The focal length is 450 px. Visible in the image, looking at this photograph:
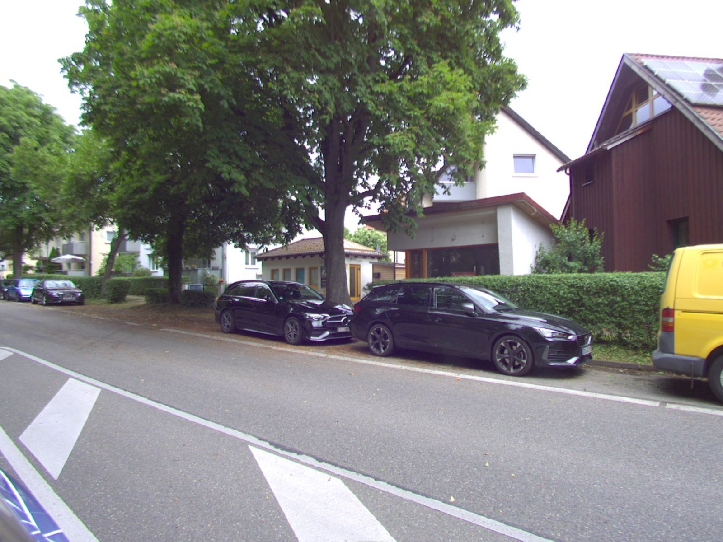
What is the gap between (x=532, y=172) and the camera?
30.3 meters

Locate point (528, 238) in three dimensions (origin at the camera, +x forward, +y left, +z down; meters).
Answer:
(15.93, -5.94, -1.13)

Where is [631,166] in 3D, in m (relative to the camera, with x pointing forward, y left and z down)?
(14.77, -9.00, -3.38)

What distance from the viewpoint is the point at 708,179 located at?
1249 centimetres

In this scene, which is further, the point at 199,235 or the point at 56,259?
the point at 56,259

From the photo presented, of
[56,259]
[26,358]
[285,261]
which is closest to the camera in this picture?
[26,358]

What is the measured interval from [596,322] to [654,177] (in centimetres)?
884

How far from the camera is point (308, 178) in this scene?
516 inches

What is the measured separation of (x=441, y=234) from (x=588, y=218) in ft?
17.4

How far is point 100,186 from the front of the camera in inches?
717

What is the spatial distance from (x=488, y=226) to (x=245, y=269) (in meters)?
20.8

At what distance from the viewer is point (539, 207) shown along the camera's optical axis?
15.6 m

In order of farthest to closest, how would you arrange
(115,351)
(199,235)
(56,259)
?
(56,259), (199,235), (115,351)

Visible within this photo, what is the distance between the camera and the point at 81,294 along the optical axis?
25.1 metres

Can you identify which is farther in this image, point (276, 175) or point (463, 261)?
point (463, 261)

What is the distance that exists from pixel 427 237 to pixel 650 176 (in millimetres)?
7824

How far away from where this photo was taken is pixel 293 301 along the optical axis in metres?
12.4

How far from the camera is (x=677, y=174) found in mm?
13658

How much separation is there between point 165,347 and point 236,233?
1203cm

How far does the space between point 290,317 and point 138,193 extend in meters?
10.1

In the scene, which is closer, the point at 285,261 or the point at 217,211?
the point at 217,211

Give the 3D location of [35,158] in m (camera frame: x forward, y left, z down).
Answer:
(18.56, 13.17, -4.44)

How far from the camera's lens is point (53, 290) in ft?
80.5
